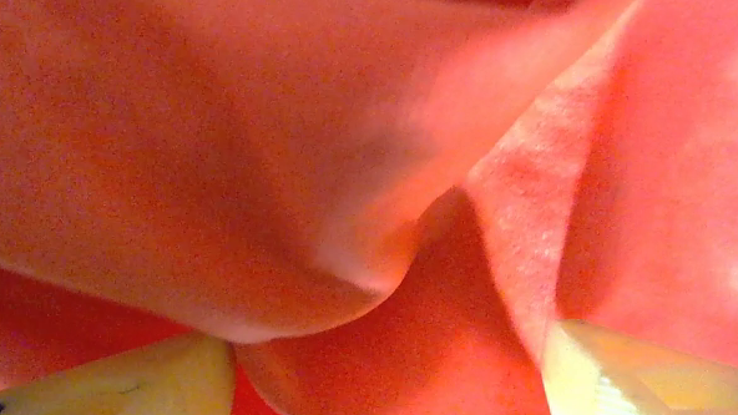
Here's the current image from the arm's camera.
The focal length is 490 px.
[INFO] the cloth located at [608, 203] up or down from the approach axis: up
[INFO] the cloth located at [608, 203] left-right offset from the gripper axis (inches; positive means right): 1.7
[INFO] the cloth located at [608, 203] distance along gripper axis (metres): 0.014
